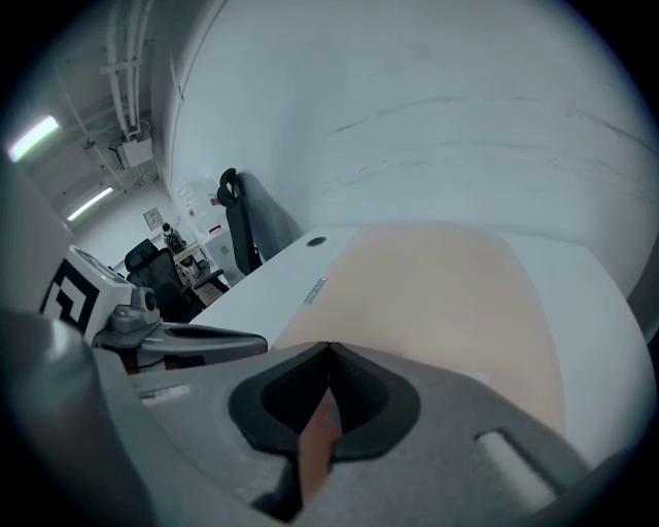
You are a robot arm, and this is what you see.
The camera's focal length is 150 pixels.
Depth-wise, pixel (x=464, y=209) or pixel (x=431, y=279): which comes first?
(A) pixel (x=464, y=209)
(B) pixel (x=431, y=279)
(B)
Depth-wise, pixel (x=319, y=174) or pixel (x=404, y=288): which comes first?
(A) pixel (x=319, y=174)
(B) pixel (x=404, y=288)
(B)
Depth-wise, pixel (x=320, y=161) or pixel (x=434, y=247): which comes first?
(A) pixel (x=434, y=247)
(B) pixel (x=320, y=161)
(A)
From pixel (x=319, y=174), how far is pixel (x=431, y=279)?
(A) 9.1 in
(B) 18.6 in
(B)
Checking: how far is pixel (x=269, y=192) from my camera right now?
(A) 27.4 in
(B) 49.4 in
(A)
